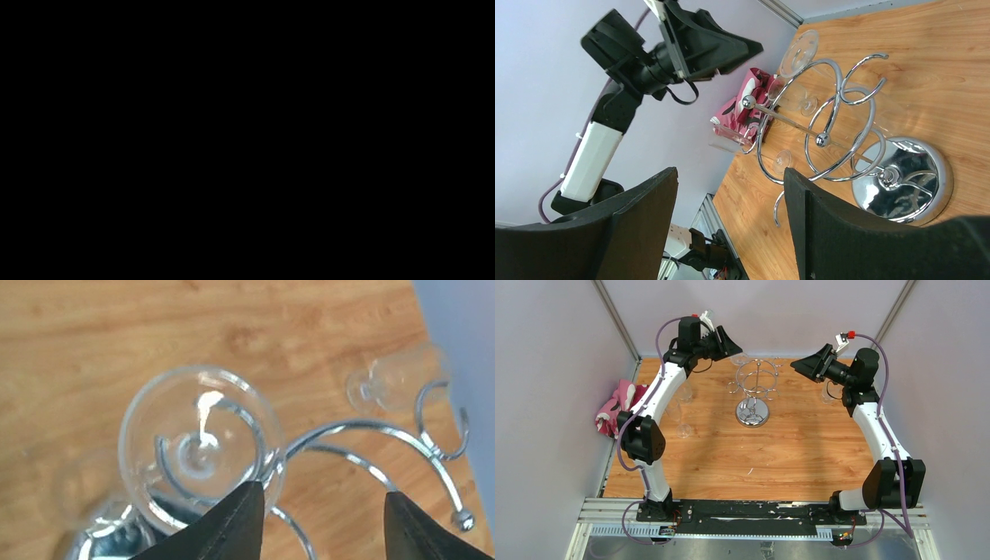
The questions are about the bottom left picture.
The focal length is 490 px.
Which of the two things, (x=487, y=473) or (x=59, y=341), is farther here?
(x=487, y=473)

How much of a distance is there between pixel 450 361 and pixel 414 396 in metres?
0.16

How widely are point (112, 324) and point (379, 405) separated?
35.7 centimetres

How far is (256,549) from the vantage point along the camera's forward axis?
0.14 metres

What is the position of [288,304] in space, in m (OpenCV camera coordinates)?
(0.050, -0.135, 0.572)

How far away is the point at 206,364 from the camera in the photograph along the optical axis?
19.14 inches

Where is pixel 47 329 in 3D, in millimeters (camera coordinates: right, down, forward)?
(-155, -72, 413)

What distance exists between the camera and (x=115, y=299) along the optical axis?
45.0 cm

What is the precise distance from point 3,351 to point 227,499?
0.32 metres

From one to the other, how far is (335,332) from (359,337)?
0.04 meters

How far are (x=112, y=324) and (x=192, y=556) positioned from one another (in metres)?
0.39

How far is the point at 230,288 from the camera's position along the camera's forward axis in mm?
526

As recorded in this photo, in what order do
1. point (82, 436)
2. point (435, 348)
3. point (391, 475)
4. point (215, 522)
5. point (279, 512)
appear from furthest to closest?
point (435, 348) > point (391, 475) > point (279, 512) > point (82, 436) > point (215, 522)

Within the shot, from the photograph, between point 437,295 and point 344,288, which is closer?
point 344,288

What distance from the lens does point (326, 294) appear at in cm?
61.3

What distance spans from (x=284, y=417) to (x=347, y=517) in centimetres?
14.4

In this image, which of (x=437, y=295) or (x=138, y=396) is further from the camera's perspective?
(x=437, y=295)

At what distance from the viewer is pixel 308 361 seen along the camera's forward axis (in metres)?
0.57

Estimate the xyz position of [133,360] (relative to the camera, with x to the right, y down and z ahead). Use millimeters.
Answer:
(-98, -52, 449)

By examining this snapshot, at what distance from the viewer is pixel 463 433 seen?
0.75 meters

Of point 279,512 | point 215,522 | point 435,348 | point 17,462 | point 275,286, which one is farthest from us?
point 435,348

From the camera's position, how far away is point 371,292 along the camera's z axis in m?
0.67

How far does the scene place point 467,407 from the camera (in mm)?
785
